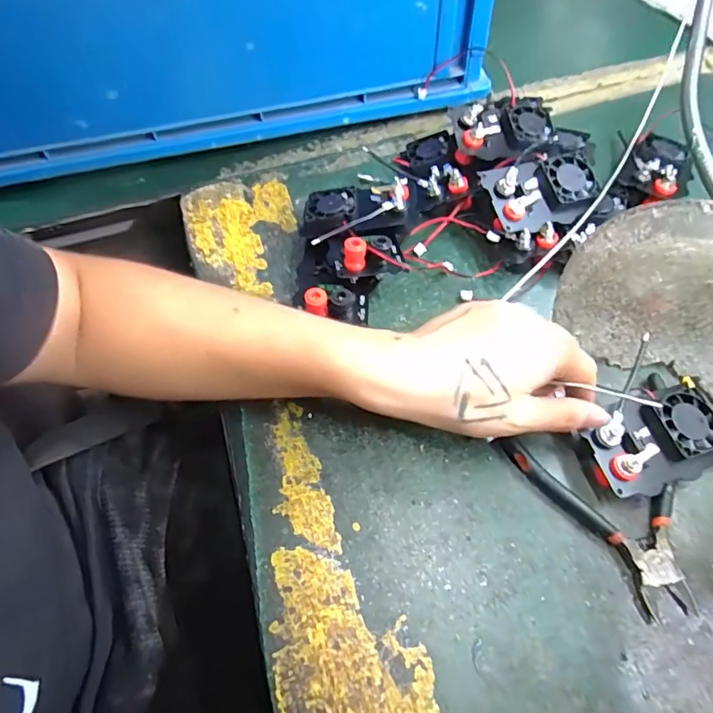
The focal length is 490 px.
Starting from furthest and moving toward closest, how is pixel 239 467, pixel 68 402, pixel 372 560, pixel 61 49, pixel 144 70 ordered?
pixel 144 70 → pixel 61 49 → pixel 68 402 → pixel 239 467 → pixel 372 560

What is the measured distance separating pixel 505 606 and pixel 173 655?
0.779ft

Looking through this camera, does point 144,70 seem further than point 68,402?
Yes

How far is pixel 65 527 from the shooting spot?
0.340 meters

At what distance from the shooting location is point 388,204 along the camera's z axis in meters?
0.378

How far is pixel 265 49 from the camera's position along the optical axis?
0.504m

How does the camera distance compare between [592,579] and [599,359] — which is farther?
[599,359]

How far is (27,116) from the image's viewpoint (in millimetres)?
481

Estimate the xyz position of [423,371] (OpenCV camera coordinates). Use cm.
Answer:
(3.7, 0.8, 27.2)

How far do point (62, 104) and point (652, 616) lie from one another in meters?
0.637

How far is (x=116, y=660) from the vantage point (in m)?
0.328

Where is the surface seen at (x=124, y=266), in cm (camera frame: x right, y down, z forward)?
(-14.7, -5.7, 31.2)

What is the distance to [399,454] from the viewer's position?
331mm

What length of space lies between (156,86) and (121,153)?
0.334ft

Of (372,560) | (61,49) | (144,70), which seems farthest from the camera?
(144,70)

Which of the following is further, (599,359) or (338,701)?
(599,359)

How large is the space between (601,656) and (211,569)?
0.867 ft

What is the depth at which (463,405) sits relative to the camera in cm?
26.9

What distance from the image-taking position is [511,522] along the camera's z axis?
30.6 centimetres

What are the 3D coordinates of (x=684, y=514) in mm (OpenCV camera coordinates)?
(202, 97, 304)

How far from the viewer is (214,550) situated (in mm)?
377

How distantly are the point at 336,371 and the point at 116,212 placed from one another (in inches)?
12.45

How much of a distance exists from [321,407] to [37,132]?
423 millimetres
